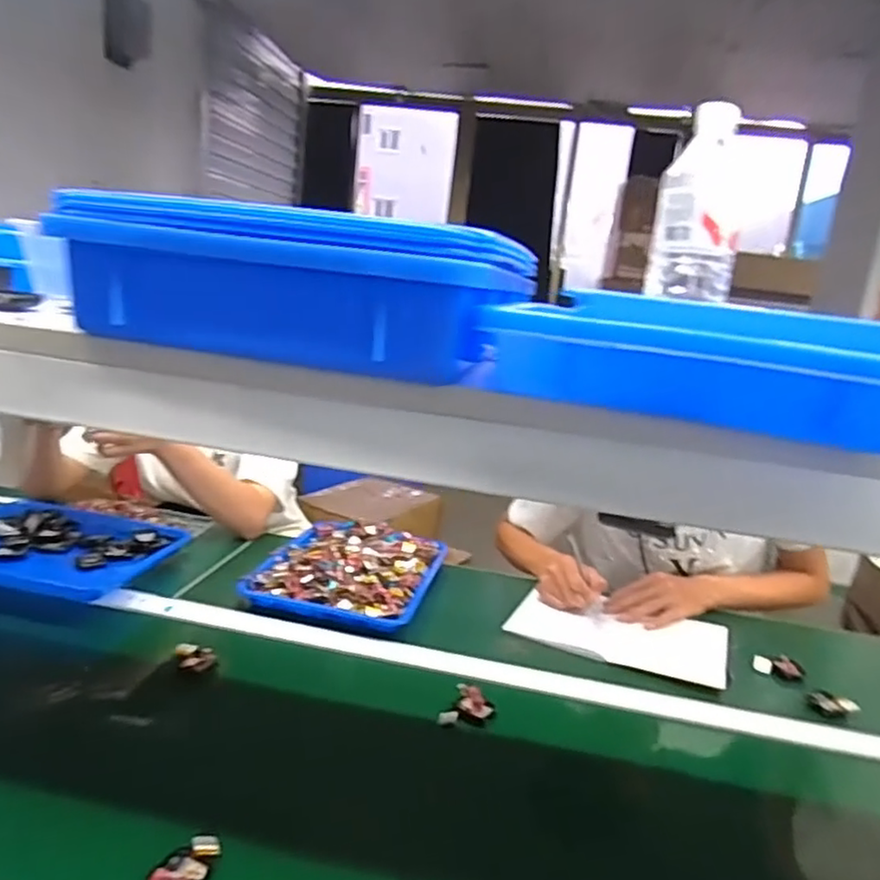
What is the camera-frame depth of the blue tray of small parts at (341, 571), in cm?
106.3
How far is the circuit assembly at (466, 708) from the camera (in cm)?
76.1
